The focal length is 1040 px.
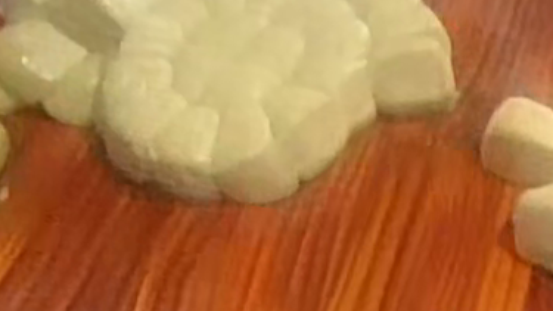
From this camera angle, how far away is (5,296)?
702 mm

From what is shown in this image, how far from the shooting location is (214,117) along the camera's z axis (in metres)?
0.76

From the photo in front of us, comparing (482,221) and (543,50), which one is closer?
(482,221)

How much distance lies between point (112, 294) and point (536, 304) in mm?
275

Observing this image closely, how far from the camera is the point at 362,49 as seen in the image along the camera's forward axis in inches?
31.28

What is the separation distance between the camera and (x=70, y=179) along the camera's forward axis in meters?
0.77

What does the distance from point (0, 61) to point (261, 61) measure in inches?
7.82

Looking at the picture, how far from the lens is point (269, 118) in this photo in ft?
2.49

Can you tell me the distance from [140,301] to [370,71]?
0.790 ft

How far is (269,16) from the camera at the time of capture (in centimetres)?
83.3

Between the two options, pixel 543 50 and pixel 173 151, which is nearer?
pixel 173 151

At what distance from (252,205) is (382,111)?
0.12 m

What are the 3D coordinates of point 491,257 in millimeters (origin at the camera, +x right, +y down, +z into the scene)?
(143, 68, 679)

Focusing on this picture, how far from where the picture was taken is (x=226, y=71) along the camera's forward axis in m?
0.79

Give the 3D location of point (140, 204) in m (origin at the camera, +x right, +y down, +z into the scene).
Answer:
(-0.094, 0.034, 0.754)

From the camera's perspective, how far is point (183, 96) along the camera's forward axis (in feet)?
2.53

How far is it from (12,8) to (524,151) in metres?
0.45

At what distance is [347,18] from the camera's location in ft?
2.71

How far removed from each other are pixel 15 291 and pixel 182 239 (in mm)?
110

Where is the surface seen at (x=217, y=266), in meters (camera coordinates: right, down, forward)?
(-0.038, 0.073, 0.698)
